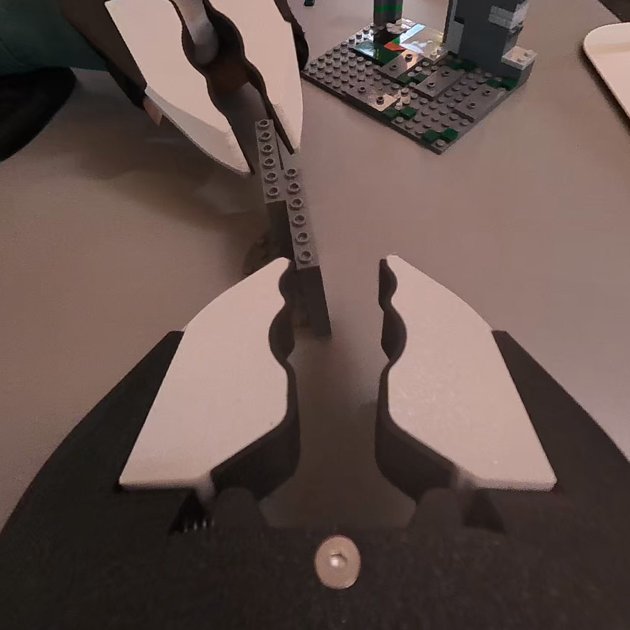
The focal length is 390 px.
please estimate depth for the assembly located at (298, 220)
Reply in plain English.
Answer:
The assembly located at (298, 220) lies at roughly 14.1 cm from the camera.
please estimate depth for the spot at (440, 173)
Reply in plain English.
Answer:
The spot at (440, 173) lies at roughly 22.0 cm from the camera.
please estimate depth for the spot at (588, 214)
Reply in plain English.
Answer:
The spot at (588, 214) lies at roughly 19.6 cm from the camera.
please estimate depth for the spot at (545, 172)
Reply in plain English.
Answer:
The spot at (545, 172) lies at roughly 21.1 cm from the camera.
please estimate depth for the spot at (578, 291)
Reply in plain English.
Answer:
The spot at (578, 291) lies at roughly 17.9 cm from the camera.
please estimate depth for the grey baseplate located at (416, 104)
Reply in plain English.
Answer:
The grey baseplate located at (416, 104) lies at roughly 24.3 cm from the camera.
